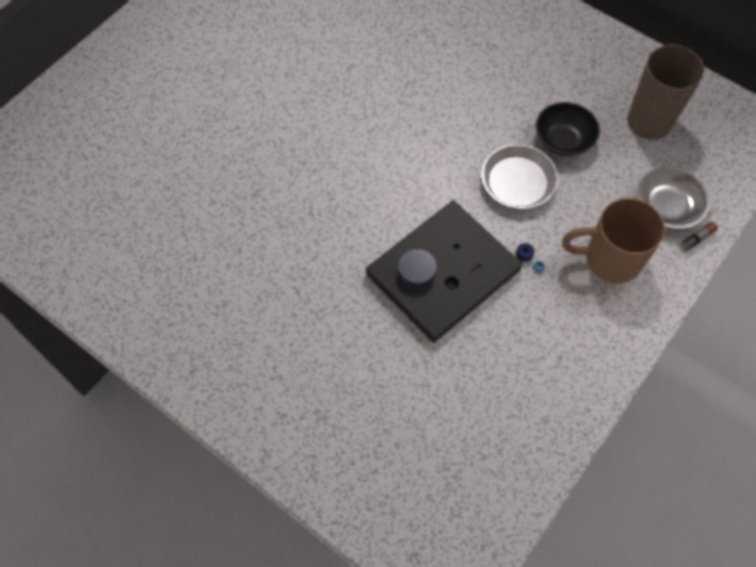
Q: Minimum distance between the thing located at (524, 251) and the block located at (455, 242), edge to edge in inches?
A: around 0.3 inches
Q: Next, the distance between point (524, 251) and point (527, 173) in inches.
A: around 4.4 inches
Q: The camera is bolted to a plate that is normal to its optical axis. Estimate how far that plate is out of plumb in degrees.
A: around 64 deg
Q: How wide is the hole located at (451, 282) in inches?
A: around 0.7 inches
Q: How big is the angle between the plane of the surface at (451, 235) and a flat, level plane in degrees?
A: around 0 deg
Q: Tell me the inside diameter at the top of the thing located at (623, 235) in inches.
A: around 2.8 inches
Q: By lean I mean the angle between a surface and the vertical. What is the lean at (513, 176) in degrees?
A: around 90 deg
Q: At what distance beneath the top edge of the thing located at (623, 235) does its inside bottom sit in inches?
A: around 2.8 inches
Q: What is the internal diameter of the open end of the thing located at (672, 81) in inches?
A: around 2.6 inches
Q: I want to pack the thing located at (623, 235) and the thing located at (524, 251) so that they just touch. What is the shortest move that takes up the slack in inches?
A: around 1.3 inches
